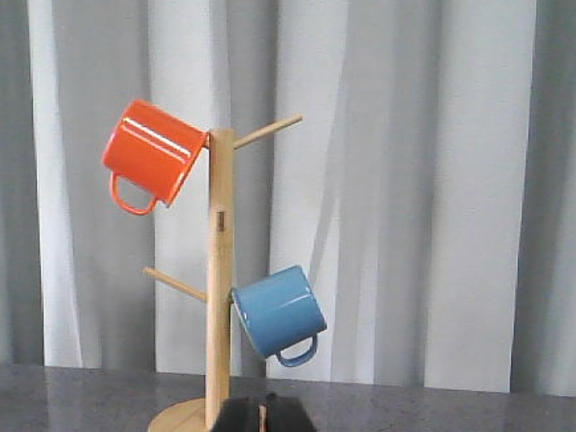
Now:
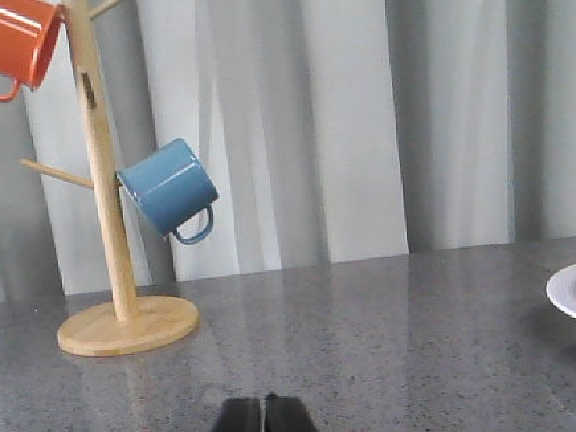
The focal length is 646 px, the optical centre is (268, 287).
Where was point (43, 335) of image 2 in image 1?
[132, 426]
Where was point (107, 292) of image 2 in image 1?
[199, 381]
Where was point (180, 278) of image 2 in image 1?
[270, 376]
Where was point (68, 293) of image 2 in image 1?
[159, 370]
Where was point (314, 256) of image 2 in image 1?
[408, 375]
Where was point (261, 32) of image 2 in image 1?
[393, 155]
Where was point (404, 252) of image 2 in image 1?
[505, 391]
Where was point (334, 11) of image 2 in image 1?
[472, 146]
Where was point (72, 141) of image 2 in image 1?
[190, 232]
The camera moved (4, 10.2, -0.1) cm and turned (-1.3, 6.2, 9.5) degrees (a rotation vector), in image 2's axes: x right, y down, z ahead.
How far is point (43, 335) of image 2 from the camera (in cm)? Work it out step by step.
In image 1: (132, 426)
Lens distortion: small
With the camera's turn undone = (132, 426) rotated by (1.3, -6.2, -9.5) degrees = (83, 441)
Disparity in y = 441 - 335 = 106 px
Pixels from centre = 441 - 287 = 154 px
Depth = (focal length · move down - pixels from centre · move ahead) / disparity = (646 · 10.2 - 154 · (-0.1)) / 106 = (6589.2 - (-15.4)) / 106 = 6604.6 / 106 = 62.3 cm
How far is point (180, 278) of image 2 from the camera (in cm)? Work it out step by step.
In image 1: (270, 376)
Lens distortion: small
With the camera's turn undone = (270, 376) rotated by (1.3, -6.2, -9.5) degrees = (214, 366)
Disparity in y = 366 - 278 = 88 px
Pixels from centre = 366 - 287 = 79 px
Depth = (focal length · move down - pixels from centre · move ahead) / disparity = (646 · 10.2 - 79 · (-0.1)) / 88 = (6589.2 - (-7.9)) / 88 = 6597.1 / 88 = 75.0 cm
